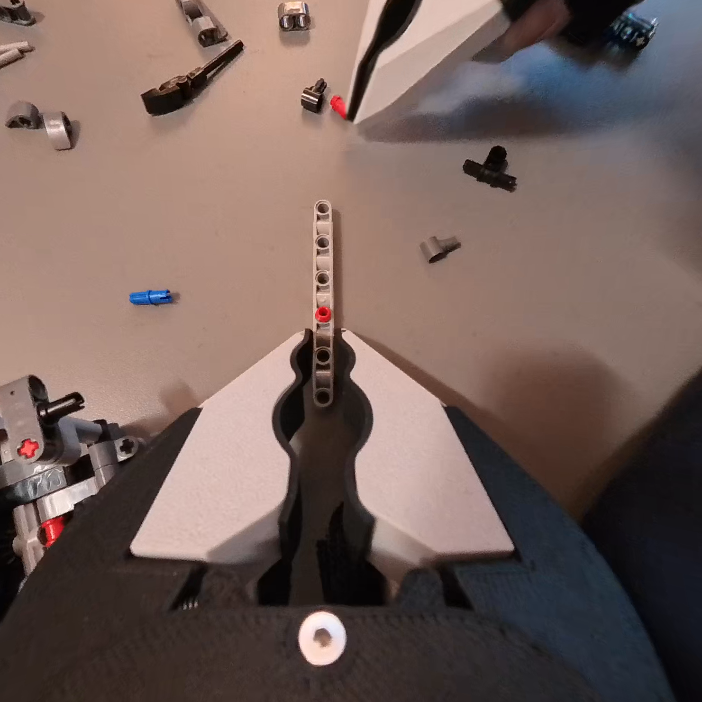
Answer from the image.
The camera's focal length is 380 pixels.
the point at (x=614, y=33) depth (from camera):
21.5 cm
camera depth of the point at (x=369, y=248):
17.0 cm
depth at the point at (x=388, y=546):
6.7 cm
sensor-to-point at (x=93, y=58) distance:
18.3 cm
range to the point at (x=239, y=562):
6.3 cm
